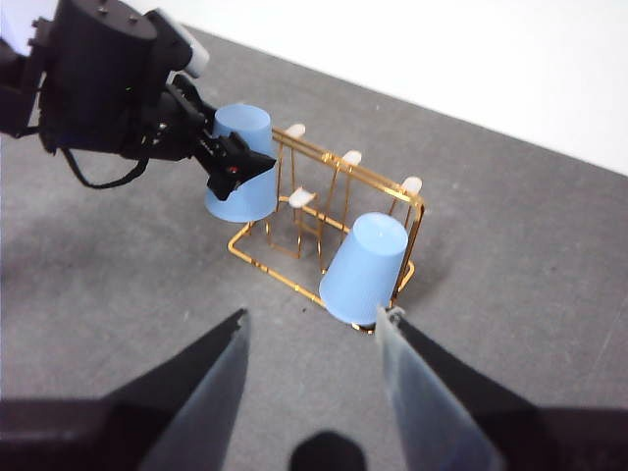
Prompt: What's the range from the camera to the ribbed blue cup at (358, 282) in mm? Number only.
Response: 443

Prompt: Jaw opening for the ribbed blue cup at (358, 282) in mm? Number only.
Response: 67

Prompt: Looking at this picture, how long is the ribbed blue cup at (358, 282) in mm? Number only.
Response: 125

